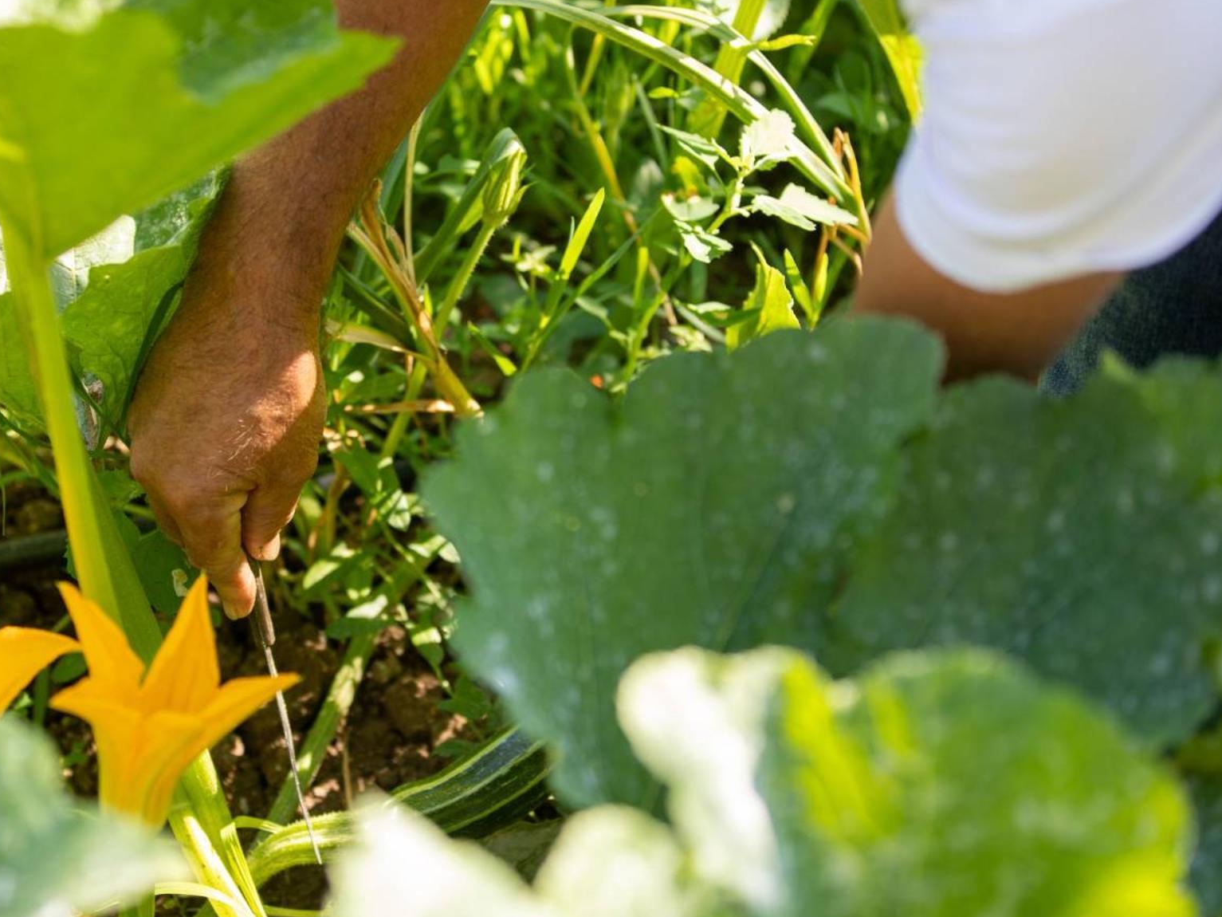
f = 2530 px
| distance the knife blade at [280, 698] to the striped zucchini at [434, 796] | 12.2 cm. |
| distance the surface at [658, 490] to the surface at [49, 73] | 22.3 cm. |
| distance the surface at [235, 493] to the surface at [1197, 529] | 37.4 cm. |
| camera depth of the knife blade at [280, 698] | 111.7 cm. |
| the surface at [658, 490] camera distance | 77.9 cm. |
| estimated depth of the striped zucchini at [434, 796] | 102.0 cm. |
